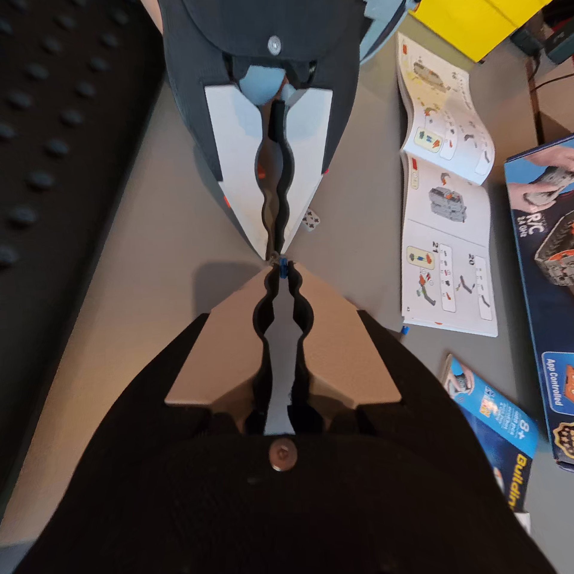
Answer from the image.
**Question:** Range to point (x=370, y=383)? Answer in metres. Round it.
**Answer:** Roughly 0.07 m.

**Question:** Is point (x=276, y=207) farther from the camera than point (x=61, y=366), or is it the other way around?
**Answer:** Point (x=276, y=207).

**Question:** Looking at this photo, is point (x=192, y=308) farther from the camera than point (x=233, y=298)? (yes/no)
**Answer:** Yes.

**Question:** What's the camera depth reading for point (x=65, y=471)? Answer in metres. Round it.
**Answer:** Roughly 0.12 m.

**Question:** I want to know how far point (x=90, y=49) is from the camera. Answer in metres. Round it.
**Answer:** Roughly 0.15 m.

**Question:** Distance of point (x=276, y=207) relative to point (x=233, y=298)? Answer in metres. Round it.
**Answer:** Roughly 0.12 m.

